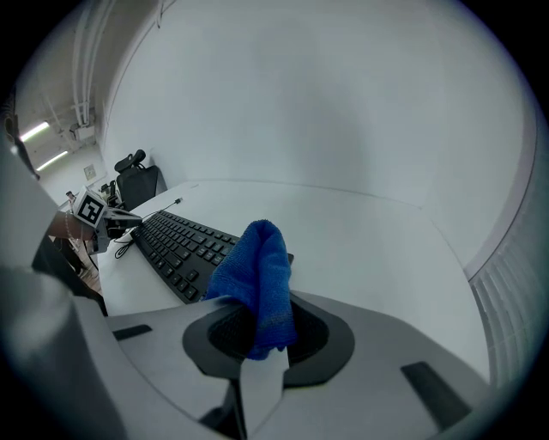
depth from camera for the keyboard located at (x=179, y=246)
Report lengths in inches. 7.4 in or so.
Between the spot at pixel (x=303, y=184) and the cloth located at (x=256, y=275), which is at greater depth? Probably the spot at pixel (x=303, y=184).
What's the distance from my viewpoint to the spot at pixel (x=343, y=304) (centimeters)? 7.0 cm from the camera.
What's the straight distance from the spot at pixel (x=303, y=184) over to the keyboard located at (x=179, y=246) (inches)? About 15.3 in apart.
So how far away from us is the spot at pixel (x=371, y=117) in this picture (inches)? Maybe 9.4 in.
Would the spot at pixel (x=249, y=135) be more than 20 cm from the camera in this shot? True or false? True.
